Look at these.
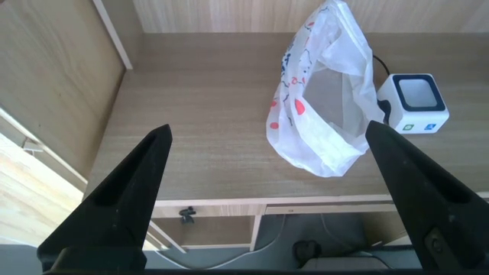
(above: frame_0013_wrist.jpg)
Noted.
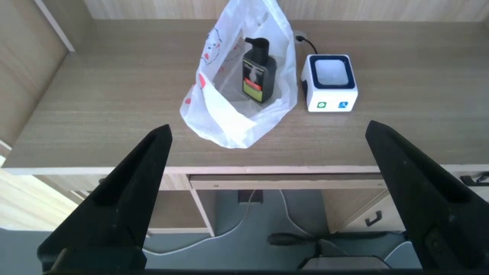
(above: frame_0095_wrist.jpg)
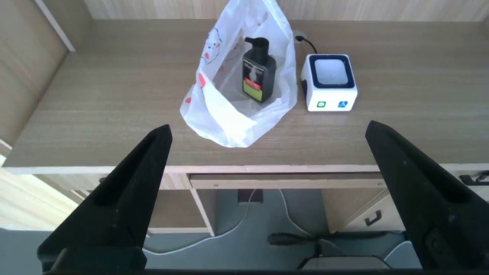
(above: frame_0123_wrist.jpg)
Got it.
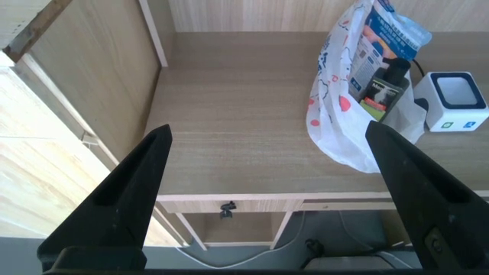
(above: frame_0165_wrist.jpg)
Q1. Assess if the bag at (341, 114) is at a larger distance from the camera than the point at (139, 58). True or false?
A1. False

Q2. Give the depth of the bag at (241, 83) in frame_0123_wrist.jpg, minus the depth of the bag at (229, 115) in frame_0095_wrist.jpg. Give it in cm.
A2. 14.8 cm

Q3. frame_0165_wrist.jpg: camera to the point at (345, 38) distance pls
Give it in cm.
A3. About 44.5 cm

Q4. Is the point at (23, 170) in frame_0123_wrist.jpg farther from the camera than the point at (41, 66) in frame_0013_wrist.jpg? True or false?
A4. True

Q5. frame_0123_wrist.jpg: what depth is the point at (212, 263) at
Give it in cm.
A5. About 95.5 cm

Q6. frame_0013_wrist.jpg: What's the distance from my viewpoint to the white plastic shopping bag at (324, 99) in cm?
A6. About 52.7 cm

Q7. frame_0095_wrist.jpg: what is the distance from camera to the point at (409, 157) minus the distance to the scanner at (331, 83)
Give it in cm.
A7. About -38.2 cm

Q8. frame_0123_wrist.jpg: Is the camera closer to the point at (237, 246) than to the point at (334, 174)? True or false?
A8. False

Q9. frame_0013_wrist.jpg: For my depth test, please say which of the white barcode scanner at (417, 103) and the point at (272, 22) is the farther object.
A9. The point at (272, 22)

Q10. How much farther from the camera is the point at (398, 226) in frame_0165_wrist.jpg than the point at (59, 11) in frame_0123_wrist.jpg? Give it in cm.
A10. 41.3 cm

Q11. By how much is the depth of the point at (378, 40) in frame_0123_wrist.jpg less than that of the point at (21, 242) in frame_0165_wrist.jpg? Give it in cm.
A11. 37.9 cm

